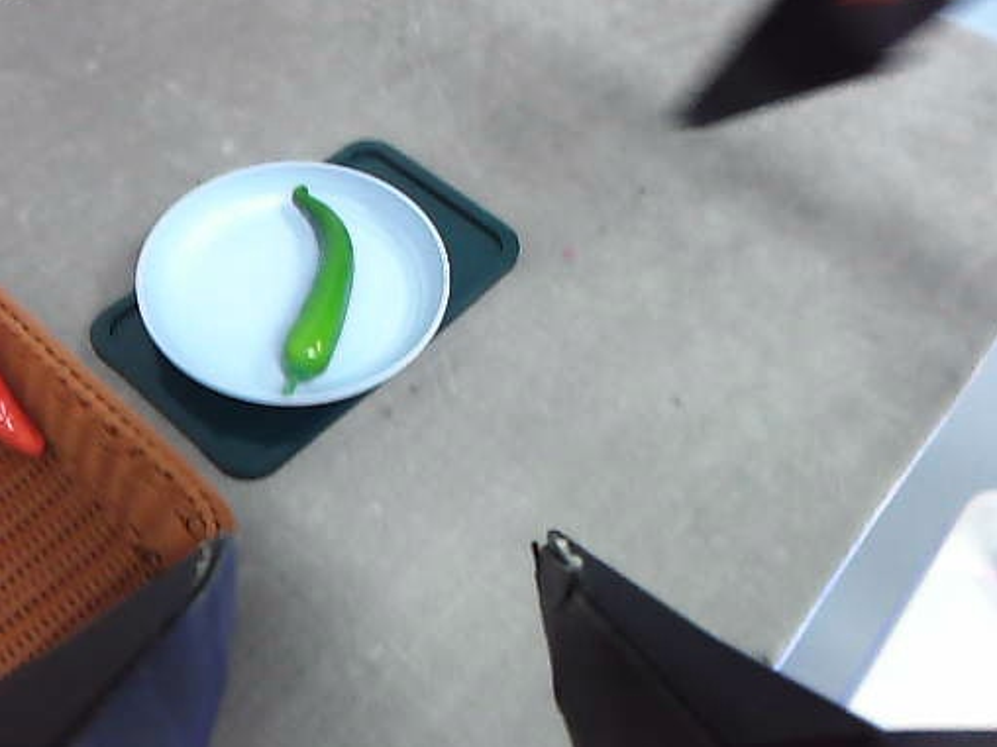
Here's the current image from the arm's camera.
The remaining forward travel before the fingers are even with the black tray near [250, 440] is 37.7 centimeters.
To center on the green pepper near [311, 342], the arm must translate left.
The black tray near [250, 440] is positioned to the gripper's left.
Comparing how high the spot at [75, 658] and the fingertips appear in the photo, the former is lower.
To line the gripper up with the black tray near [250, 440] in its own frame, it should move 8.4 centimeters left and 14.9 centimeters down.
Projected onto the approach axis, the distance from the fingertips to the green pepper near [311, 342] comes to 40.9 centimeters.
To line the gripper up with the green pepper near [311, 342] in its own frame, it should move 4.8 centimeters left and 9.7 centimeters down.
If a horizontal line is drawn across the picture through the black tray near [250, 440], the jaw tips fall below it.
